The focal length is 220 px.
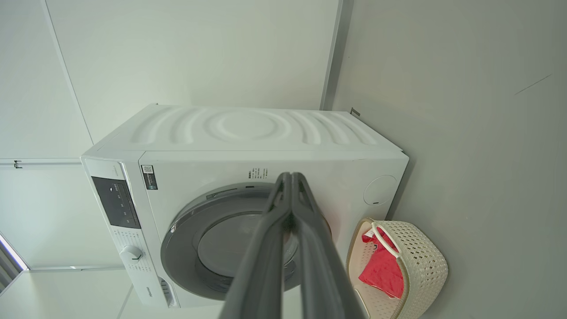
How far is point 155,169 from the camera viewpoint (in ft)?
1.302

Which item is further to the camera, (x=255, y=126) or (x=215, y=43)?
(x=215, y=43)

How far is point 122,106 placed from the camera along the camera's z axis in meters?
0.821

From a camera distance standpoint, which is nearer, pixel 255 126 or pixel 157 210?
pixel 157 210

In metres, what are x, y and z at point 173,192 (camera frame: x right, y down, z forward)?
(-0.205, 0.064, 0.421)

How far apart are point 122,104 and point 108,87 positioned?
7.2cm

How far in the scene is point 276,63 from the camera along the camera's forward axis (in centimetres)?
84.0

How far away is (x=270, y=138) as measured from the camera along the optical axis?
507 mm

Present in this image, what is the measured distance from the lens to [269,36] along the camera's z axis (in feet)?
2.584

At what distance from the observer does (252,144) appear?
1.555 ft

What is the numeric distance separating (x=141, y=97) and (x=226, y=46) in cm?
37.4

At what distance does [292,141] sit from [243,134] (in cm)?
11.7

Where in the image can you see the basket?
(421, 266)

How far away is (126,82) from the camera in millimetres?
783

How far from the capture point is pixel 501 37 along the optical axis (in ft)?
1.033

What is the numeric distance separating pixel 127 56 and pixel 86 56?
0.134 metres

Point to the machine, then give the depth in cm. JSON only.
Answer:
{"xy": [248, 133], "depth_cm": 52.2}

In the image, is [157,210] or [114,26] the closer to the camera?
[157,210]

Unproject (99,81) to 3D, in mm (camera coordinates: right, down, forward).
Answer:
(-642, -276, 763)
